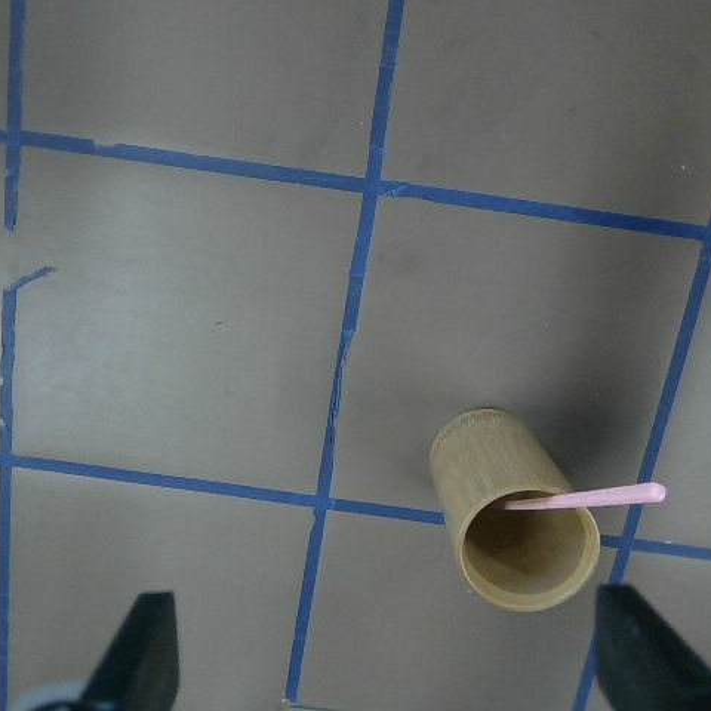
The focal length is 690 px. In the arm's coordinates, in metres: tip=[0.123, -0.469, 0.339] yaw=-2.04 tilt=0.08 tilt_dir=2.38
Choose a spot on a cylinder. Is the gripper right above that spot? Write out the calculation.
Cylinder: at (526, 562)
Where the gripper would land: (359, 344)
Offset right in the picture ≈ 0.105 m
Offset up in the picture ≈ -0.130 m
Picture right, in the arm's axes = (cos(yaw), sin(yaw)) = (cos(-2.04), sin(-2.04)) = (-0.452, -0.892)
Picture up, in the arm's axes = (-sin(yaw), cos(yaw)) = (0.892, -0.452)
Move = offset right × picture right + offset up × picture up = 0.105 × (-0.452, -0.892) + (-0.130) × (0.892, -0.452) = (-0.163, -0.035) m
New position = tip + move = (0.123, -0.469) + (-0.163, -0.035) = (-0.040, -0.504) m
Length of the move = √((-0.163)² + (-0.035)²) = 0.167 m
Lined up (within 0.02 m)? 0.167 ≥ 0.02, so no
